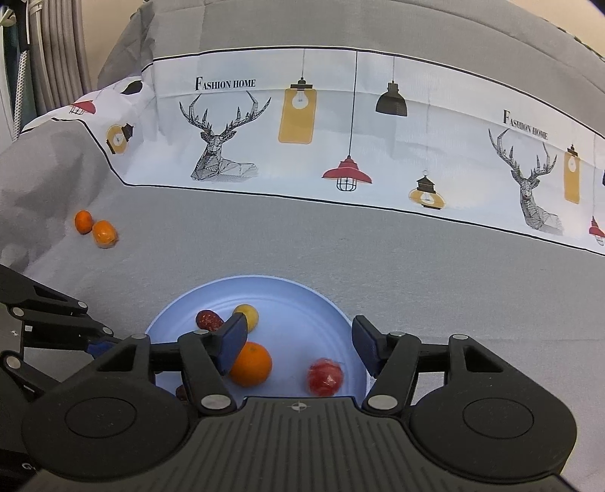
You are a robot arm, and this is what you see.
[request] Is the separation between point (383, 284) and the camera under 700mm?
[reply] yes
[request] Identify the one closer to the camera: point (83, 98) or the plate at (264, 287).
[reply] the plate at (264, 287)
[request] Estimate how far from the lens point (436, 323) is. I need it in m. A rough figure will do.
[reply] 0.27m
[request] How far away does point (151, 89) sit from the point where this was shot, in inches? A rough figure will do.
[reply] 20in
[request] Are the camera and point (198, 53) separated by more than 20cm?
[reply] yes
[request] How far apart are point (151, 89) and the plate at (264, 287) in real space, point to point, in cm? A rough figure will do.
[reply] 54cm
